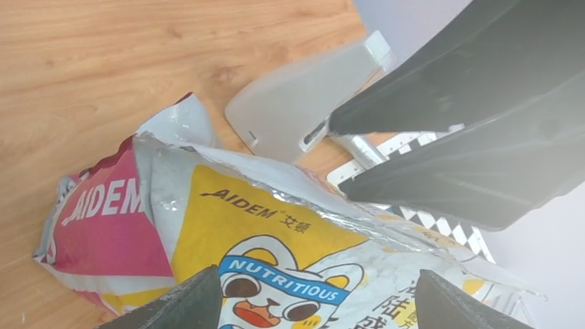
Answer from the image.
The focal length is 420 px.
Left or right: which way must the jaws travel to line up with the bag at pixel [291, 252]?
left

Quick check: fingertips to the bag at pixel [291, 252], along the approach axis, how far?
6 cm

